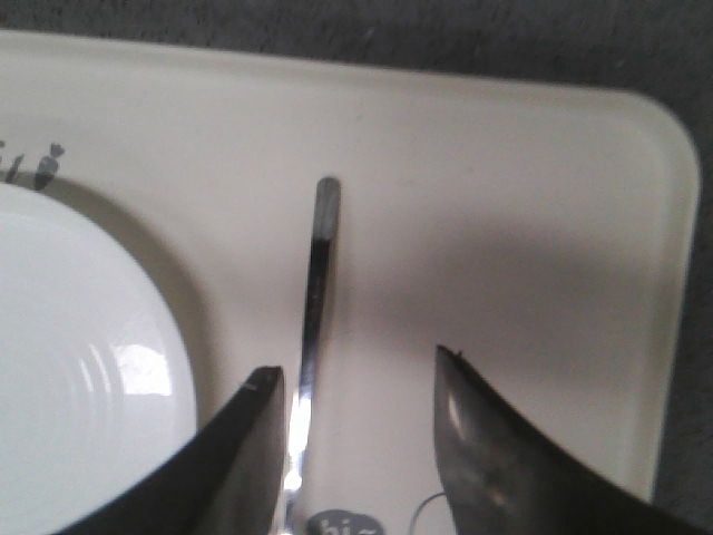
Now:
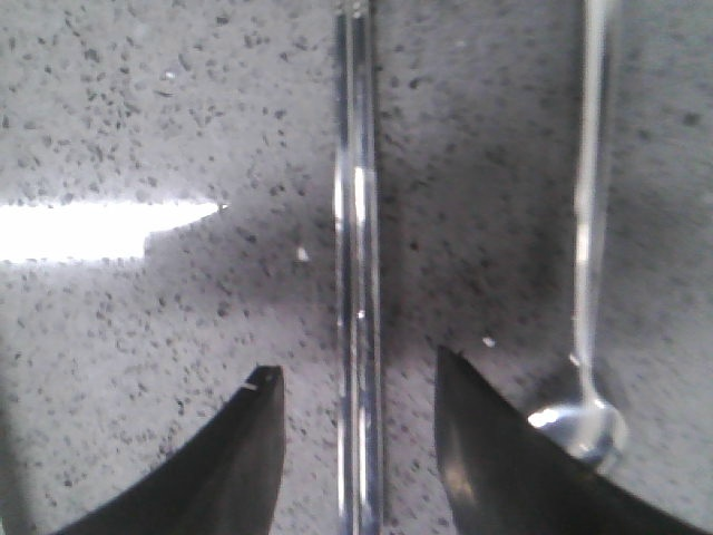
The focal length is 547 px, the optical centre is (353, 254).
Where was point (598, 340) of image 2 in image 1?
out of view
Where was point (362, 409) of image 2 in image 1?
out of view
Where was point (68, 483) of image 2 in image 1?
out of view
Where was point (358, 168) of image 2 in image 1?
out of view
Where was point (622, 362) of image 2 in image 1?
out of view
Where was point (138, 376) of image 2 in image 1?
out of view
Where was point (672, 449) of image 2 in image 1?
out of view
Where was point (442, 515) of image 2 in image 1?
out of view
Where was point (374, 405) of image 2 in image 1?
out of view
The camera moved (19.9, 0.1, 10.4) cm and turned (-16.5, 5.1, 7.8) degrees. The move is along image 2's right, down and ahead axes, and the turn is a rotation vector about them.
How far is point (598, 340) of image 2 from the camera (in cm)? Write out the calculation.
In image 1: out of view, so can't triangulate
Depth ≈ 16.1 cm
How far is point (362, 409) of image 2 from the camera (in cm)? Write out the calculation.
In image 1: out of view, so can't triangulate
Depth ≈ 15.9 cm
